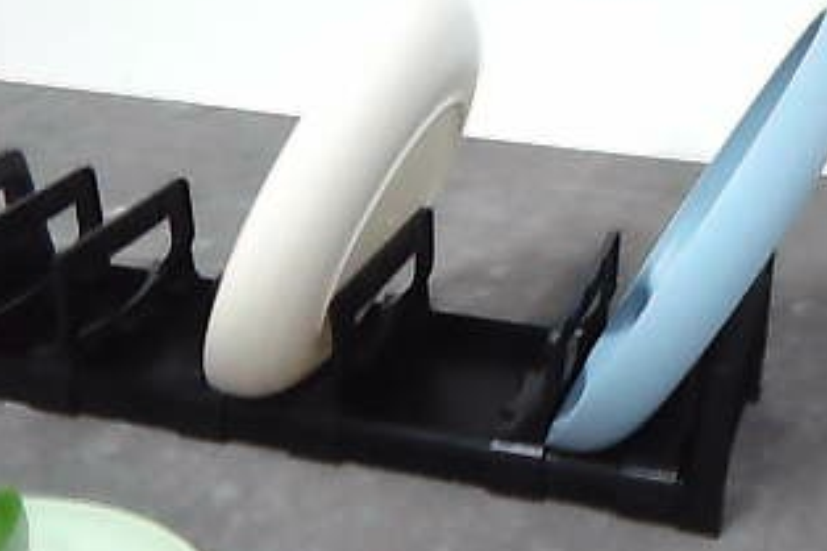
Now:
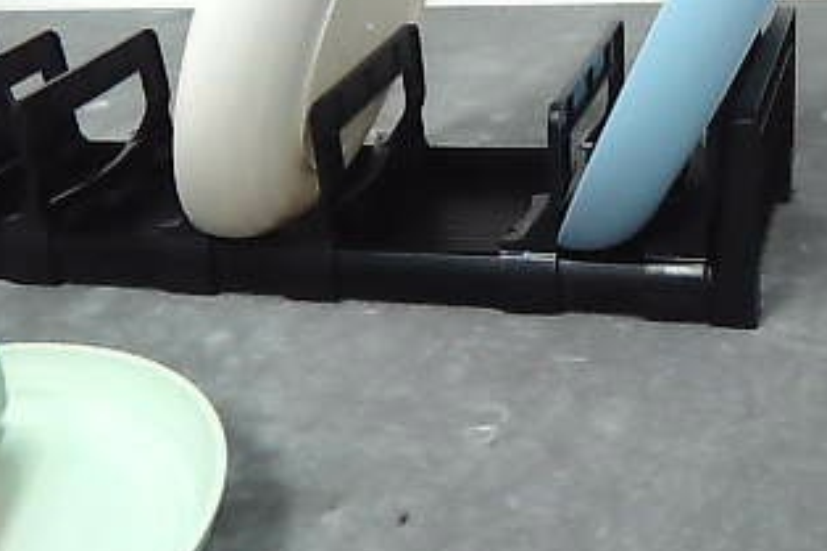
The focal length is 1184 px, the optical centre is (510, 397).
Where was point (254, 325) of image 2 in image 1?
[259, 481]
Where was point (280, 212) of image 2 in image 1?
[294, 378]
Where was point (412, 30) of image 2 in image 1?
[427, 212]
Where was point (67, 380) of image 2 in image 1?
[87, 537]
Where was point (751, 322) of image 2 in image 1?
[714, 532]
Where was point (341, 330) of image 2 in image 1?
[340, 497]
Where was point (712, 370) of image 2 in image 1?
out of view
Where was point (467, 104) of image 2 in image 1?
[468, 252]
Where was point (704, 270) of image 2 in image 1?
[677, 478]
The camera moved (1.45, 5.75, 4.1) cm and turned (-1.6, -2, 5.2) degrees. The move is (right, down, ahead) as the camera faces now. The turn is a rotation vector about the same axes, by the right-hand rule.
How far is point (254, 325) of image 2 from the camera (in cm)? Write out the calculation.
In image 1: (259, 481)
Lens distortion: small
Without the rotation = (259, 481) rotated by (1.6, 2, -5.2) degrees = (309, 468)
Parallax in y = 468 - 325 = 143 px
Pixels from centre = 468 - 397 = 71 px
Depth = (focal length × move down - pixels from centre × move ahead) / parallax = (1184 × 5.75 - 71 × 4.1) / 143 = (6808 - 291.1) / 143 = 6516.9 / 143 = 45.6 cm
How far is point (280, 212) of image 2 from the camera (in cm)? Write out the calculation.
In image 1: (294, 378)
Lens distortion: small
Without the rotation = (294, 378) rotated by (1.6, 2, -5.2) degrees = (334, 363)
Parallax in y = 363 - 212 = 151 px
Pixels from centre = 363 - 397 = -34 px
Depth = (focal length × move down - pixels from centre × move ahead) / parallax = (1184 × 5.75 - (-34) × 4.1) / 151 = (6808 - (-139.4)) / 151 = 6947.4 / 151 = 46.0 cm
